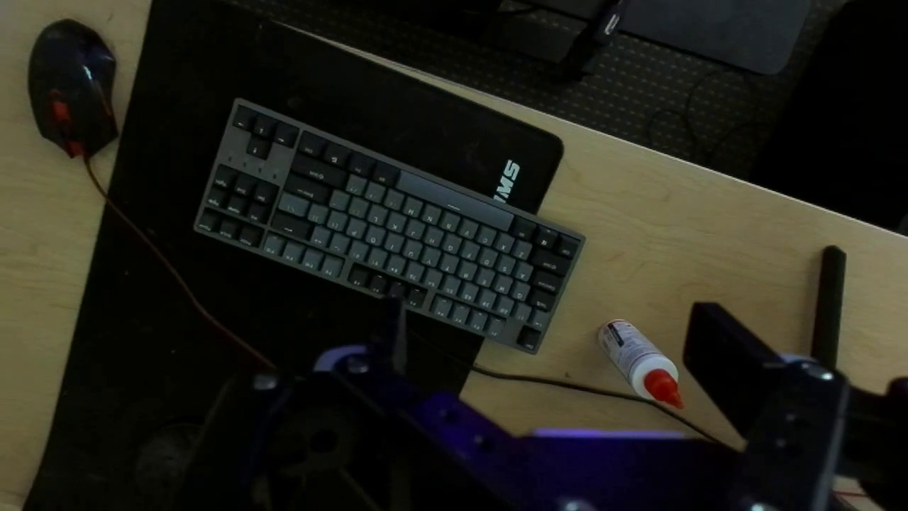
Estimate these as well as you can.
Is the red-tipped white bottle at (x=648, y=367) more than 0.02m wide, edge to edge?
yep

Work out how far the red-tipped white bottle at (x=648, y=367) is from the camera's viewpoint. Round it.
approximately 0.46m

